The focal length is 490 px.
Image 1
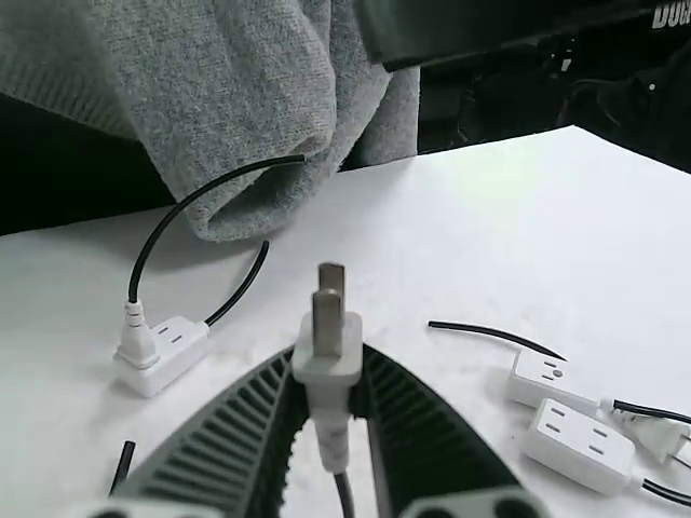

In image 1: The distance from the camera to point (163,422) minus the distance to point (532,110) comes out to -143 cm.
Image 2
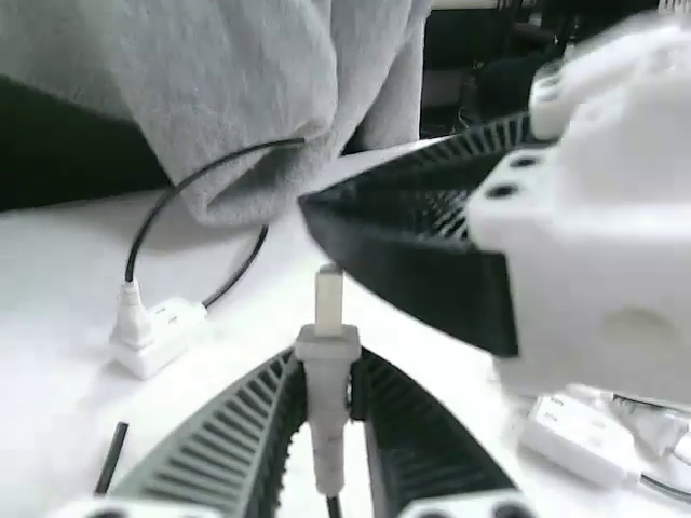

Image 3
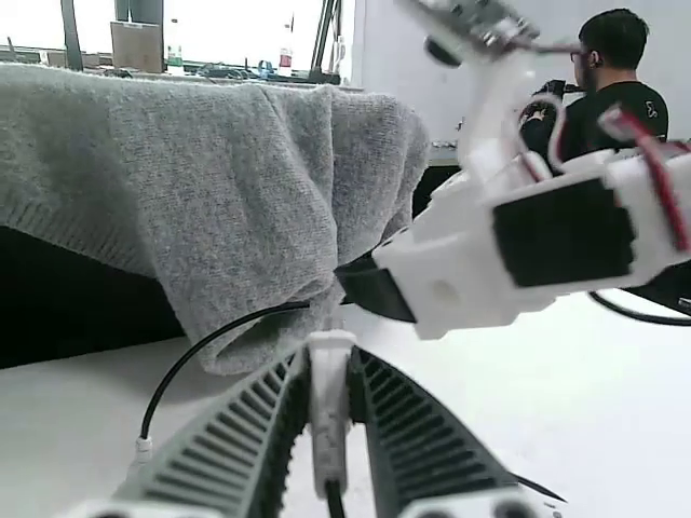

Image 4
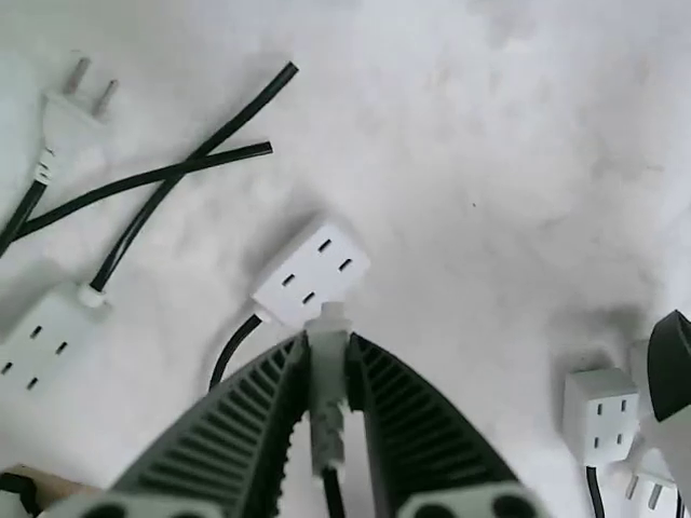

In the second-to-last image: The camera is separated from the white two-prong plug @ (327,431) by 12 cm.
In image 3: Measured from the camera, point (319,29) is 214 cm away.
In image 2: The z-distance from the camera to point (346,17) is 37 cm.
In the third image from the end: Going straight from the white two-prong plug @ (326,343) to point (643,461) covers 22 cm.
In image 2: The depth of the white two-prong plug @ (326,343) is 12 cm.
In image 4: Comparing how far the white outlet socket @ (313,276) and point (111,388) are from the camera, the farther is point (111,388).
